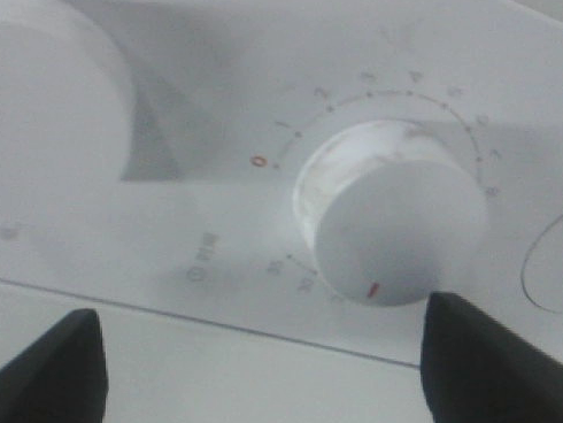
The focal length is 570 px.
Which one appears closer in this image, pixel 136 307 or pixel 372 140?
pixel 372 140

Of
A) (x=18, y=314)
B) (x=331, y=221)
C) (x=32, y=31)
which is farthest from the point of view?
(x=18, y=314)

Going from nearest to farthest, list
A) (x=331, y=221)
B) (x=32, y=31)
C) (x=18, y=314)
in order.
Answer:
(x=32, y=31)
(x=331, y=221)
(x=18, y=314)

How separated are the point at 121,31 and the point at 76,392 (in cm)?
6.8

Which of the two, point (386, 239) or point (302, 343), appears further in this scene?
point (302, 343)

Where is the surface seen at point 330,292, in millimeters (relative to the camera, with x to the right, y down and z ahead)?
(12, 20, 142)

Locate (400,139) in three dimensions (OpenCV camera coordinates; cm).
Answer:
(2.3, -1.4, 11.3)

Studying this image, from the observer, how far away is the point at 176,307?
140mm

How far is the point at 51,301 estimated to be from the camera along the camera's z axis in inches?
5.35

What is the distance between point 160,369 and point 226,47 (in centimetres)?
8.7

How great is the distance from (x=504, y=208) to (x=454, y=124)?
0.03 meters

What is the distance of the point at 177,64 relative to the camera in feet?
0.35

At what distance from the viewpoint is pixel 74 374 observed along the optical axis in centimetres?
10.7

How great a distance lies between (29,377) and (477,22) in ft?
0.33

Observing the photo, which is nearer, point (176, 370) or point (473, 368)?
point (473, 368)

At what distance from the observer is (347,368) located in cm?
15.7

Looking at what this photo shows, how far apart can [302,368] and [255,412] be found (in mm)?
21

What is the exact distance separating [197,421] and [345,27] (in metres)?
0.11

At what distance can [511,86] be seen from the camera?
11.8cm

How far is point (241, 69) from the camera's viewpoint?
11.0cm

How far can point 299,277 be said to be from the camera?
5.44 inches

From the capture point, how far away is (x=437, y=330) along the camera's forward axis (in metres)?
0.11

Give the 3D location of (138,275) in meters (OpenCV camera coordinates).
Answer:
(-0.034, 0.015, 0.134)
